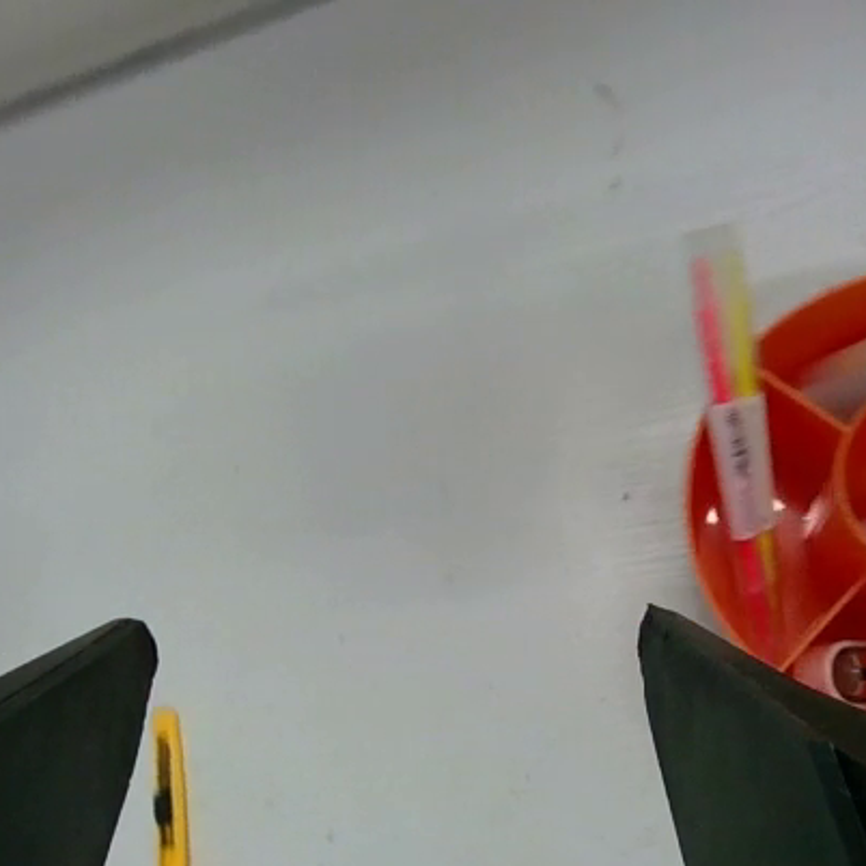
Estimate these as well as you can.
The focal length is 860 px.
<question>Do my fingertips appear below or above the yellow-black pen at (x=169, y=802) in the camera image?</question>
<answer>above</answer>
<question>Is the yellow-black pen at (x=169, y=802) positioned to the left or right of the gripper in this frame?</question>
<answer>left</answer>
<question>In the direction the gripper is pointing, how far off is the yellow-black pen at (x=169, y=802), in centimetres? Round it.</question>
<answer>8 centimetres</answer>
